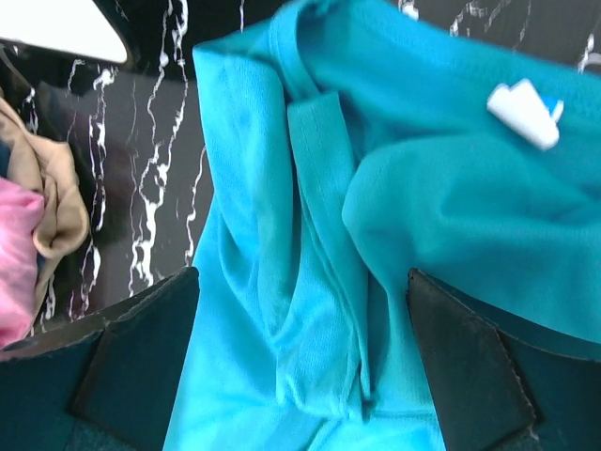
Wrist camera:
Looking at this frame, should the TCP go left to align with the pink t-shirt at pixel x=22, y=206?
Yep.
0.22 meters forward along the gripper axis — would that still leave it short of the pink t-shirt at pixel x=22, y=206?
Nope.
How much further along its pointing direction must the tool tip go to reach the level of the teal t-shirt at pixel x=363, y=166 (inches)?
1.4 inches.
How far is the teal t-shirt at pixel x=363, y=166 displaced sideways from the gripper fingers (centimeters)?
Right by 2.6 centimeters.
